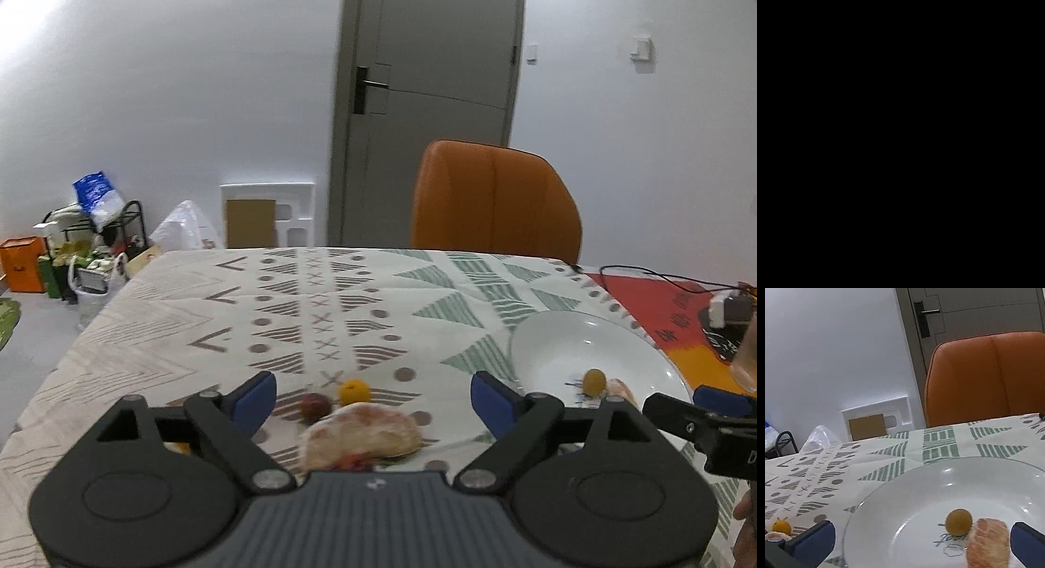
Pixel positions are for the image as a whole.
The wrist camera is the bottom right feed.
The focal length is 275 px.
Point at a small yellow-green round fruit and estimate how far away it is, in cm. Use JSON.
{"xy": [958, 522], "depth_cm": 25.4}
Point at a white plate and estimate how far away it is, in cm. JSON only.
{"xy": [987, 480], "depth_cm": 30.4}
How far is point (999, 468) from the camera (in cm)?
30.2
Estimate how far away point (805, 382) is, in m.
1.781
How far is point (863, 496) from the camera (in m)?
0.363
